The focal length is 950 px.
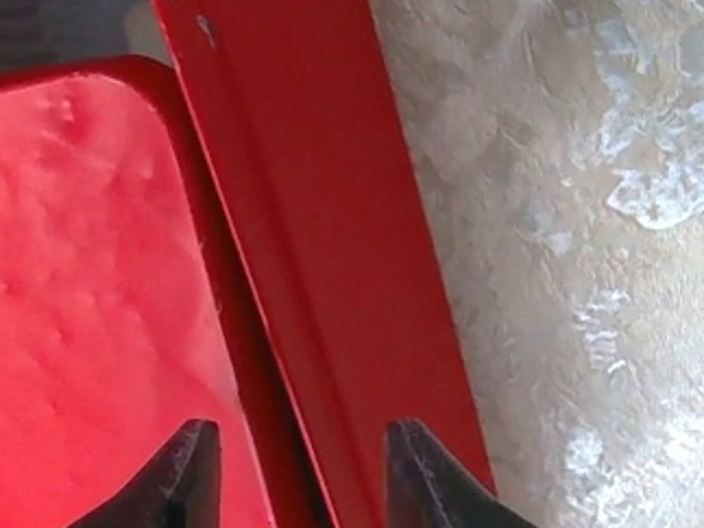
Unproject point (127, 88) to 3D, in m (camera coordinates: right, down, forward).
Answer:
(-0.033, -0.026, 0.140)

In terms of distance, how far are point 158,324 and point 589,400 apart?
10.3cm

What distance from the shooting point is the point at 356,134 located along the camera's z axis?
0.180 meters

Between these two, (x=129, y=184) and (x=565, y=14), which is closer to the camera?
(x=129, y=184)

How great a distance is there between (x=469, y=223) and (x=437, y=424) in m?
0.043

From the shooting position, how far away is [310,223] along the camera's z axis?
0.527 feet

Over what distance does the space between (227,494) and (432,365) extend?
5.8cm

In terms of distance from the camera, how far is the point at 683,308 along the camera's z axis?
0.193 metres

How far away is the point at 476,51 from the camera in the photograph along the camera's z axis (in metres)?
0.187

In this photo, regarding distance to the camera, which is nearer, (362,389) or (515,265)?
(362,389)

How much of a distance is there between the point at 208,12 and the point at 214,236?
0.033 metres

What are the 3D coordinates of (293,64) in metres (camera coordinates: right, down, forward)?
(-0.010, -0.033, 0.161)

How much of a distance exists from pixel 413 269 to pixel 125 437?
67 mm

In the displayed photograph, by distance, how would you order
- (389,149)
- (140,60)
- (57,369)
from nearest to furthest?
1. (140,60)
2. (57,369)
3. (389,149)

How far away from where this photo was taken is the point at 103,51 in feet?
0.654

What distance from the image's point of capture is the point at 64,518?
18.6 cm

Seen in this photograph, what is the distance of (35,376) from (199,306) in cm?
4.3

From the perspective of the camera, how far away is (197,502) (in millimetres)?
128

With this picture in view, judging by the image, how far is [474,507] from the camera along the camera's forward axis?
0.340 feet

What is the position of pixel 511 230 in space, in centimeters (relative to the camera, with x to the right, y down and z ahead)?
(3.3, -0.7, 20.0)

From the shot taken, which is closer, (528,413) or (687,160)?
(687,160)

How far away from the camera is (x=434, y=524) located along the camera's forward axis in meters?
0.104

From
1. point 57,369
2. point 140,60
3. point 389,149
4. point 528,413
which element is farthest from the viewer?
point 528,413
